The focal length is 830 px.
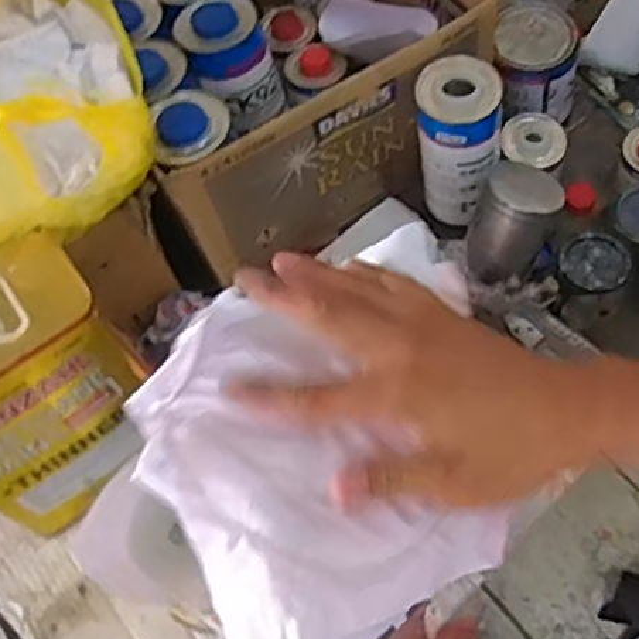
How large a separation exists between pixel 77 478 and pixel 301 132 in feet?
1.17

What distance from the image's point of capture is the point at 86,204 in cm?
67.3

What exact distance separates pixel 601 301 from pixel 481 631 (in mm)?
770

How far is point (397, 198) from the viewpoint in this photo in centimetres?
93.4

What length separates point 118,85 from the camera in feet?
2.30

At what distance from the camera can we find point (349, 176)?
2.835 ft

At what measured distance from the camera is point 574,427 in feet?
1.23

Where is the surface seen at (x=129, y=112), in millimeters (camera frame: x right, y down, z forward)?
(-149, -166, 665)

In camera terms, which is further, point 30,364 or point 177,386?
point 30,364

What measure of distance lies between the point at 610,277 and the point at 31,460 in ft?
1.69

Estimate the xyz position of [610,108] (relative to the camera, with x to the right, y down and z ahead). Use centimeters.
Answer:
(35.3, -25.6, 94.7)

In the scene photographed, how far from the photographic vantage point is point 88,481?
0.77 meters

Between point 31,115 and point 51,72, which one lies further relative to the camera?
point 51,72

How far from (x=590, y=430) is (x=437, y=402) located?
0.233 ft

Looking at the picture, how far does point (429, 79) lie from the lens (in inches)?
29.44

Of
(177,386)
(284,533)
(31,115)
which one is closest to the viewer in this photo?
(284,533)

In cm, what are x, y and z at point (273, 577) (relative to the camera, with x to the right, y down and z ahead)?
(-1.7, 10.8, 38.0)

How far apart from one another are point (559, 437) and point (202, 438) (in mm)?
166

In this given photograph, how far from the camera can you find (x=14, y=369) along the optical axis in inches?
25.01

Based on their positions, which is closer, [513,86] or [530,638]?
[513,86]

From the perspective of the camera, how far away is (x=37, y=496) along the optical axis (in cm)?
76.4

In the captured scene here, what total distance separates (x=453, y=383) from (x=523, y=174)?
45.5cm

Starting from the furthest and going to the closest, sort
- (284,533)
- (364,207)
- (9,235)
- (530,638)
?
(530,638)
(364,207)
(9,235)
(284,533)
